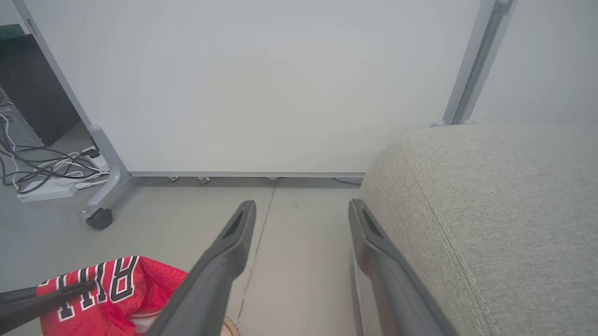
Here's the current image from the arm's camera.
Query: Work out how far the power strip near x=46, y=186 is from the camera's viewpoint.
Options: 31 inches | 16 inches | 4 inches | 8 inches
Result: 31 inches
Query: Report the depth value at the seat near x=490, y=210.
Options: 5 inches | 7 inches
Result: 7 inches
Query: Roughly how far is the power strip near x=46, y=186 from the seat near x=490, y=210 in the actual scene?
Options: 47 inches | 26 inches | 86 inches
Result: 47 inches
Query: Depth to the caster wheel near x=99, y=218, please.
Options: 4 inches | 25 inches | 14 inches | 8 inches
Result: 25 inches
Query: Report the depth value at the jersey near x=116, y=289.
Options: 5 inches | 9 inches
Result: 9 inches
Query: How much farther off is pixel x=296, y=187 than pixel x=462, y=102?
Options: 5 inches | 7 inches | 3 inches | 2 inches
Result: 7 inches
